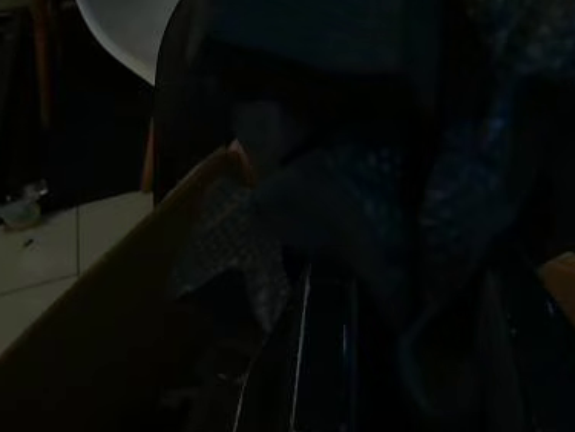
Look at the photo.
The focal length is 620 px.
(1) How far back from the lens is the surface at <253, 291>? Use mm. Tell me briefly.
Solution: The scene depth at the surface at <253, 291> is 111 millimetres.
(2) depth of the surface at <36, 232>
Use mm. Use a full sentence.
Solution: Along the camera's viewing axis, the surface at <36, 232> is 1240 millimetres out.
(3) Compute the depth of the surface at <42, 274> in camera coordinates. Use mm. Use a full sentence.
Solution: From where the picture was taken, the surface at <42, 274> is about 1167 millimetres away.
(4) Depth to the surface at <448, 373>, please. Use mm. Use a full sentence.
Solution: Looking through the camera, the surface at <448, 373> is about 88 millimetres away.
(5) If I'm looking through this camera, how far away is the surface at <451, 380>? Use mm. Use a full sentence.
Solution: Measured from the camera, the surface at <451, 380> is 87 millimetres away.
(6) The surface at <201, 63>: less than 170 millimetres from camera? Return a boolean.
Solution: true
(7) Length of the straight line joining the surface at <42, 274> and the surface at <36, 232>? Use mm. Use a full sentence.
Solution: From the surface at <42, 274> to the surface at <36, 232> it is 111 millimetres.
